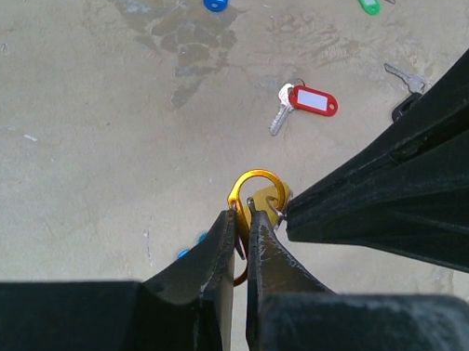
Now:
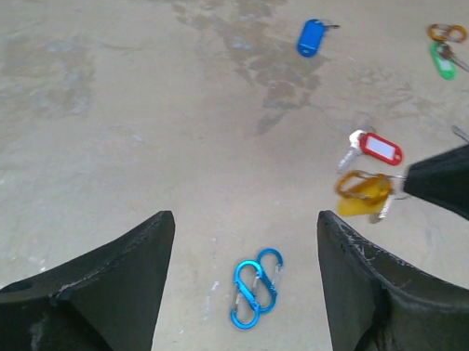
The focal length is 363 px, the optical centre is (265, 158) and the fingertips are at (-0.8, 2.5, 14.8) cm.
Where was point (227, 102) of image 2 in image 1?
[133, 78]
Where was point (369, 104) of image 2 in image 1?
[294, 54]
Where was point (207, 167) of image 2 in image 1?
[122, 156]
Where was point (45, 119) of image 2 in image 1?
out of view
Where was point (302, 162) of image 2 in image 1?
[230, 130]
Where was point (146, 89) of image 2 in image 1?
[30, 78]
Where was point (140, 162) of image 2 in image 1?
[39, 166]
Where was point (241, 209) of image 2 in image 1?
[170, 195]
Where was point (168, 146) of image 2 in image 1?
[71, 140]
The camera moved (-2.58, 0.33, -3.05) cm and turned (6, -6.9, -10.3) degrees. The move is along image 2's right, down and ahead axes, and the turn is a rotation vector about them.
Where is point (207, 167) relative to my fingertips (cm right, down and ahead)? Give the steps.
In image 1: (122, 156)
Lens distortion: small
Corrected for the turn = (122, 156) rotated by (-6, 6.9, 10.3) degrees = (169, 172)
Shift in x = 169 - 207 = -38 px
Pixels from centre = 169 - 265 = -96 px
Depth = (focal length × move right - pixels from centre × move ahead) / shift = (363 × (-2.58) - (-96) × (-3.05)) / (-38) = (-936.54 - 292.8) / (-38) = -1229.34 / (-38) = 32.4 cm
Right of the camera = (x - centre x) × depth / focal length = (207 - 265) × 32.4 / 363 = -5.2 cm
Down from the camera = (y - centre y) × depth / focal length = (167 - 158) × 32.4 / 363 = 0.8 cm
From the fingertips = (right, down, depth) - fingertips = (-5.2, 0.8, 32.4) - (-0.8, 2.5, 14.8) = (-4.4, -1.7, 17.6) cm
If I closed now, would that point be between the fingertips? no
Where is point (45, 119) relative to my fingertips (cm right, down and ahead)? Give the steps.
In image 1: out of view, so can't triangulate
Estimated depth ≈ 29.9 cm
Right of the camera ≈ -18.4 cm
Down from the camera ≈ -3.3 cm
From the fingertips = (right, down, depth) - fingertips = (-18.4, -3.3, 29.9) - (-0.8, 2.5, 14.8) = (-17.6, -5.8, 15.1) cm
If I closed now, would that point be between the fingertips? no
